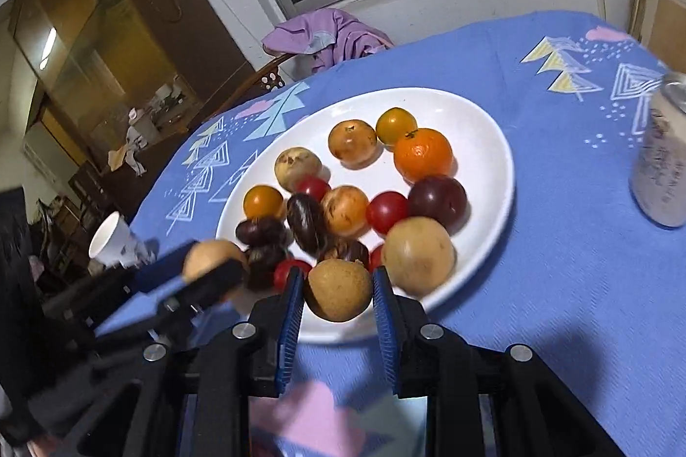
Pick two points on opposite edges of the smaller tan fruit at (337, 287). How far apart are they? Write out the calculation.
Actual span ≈ 2.5 cm
Edge pixels: (331, 322), (343, 260)
Apparent span = sqrt((343 - 331)^2 + (322 - 260)^2) = 63 px
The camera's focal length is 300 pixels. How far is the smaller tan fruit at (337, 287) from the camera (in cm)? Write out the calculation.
Depth = focal length * actual span / apparent span = 300 * 2.5 / 63 = 11.9 cm
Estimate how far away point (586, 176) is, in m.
0.175
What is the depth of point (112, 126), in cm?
142.0
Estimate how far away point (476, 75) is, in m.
0.310
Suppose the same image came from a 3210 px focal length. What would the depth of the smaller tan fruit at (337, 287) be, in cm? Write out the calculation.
Depth = focal length * actual span / apparent span = 3210 * 2.5 / 63 = 127.4 cm
